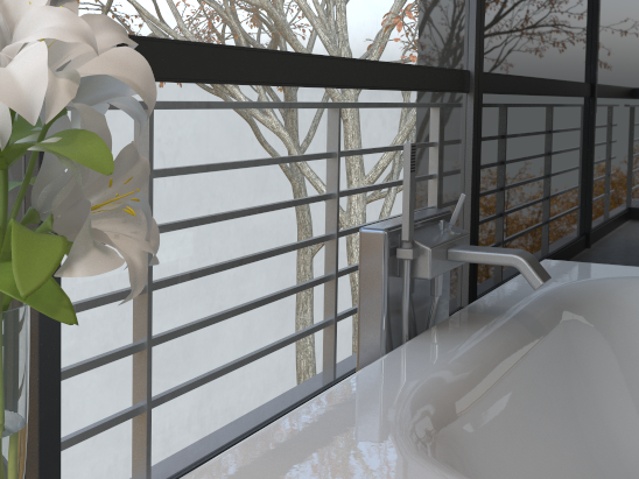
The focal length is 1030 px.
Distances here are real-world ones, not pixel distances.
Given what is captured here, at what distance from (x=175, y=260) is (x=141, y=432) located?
127 centimetres

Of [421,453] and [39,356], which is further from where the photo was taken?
[39,356]

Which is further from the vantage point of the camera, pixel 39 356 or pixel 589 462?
pixel 589 462

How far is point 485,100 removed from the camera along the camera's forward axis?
421cm

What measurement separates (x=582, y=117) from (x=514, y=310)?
1.99m

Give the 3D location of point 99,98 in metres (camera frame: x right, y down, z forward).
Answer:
(-0.24, -0.16, 1.15)

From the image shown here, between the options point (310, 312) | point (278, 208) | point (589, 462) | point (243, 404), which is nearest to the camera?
point (589, 462)

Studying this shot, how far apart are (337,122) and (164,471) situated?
6.93 feet

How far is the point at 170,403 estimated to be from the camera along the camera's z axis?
10.6 ft

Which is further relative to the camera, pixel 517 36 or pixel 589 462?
pixel 517 36

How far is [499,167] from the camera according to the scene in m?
4.22

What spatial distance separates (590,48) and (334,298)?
2103 mm

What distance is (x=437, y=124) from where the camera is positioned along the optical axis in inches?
276

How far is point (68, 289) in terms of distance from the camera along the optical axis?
9.62ft

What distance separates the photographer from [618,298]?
2.62 meters

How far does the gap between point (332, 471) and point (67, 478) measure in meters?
1.74

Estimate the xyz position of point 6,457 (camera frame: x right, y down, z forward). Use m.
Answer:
(-0.32, 0.23, 1.12)

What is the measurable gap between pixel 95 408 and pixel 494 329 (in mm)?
1347

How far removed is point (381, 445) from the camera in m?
1.40

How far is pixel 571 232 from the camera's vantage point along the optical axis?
4.13m

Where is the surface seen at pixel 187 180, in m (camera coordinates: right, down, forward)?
(-0.41, -0.19, 3.27)

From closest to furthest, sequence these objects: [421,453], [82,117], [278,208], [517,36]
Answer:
[82,117] < [421,453] < [517,36] < [278,208]

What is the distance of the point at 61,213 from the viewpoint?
42.2 inches
